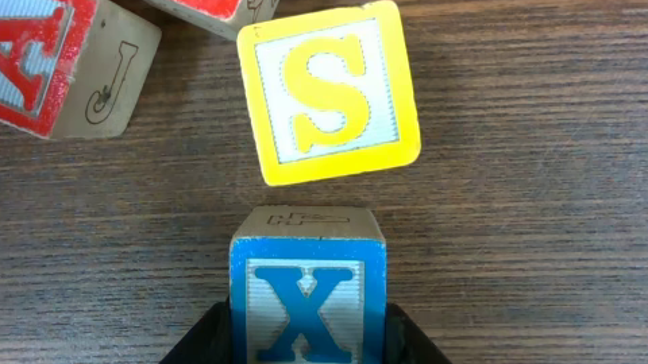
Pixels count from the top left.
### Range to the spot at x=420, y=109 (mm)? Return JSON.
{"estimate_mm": 108}

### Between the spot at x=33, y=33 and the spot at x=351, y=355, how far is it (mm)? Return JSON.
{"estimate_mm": 86}

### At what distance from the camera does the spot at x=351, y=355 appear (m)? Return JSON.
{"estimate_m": 0.09}

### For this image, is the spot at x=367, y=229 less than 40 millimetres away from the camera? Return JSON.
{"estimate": false}

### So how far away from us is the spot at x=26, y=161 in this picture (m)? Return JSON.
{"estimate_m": 0.11}

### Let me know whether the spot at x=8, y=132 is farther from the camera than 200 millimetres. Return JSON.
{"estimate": false}

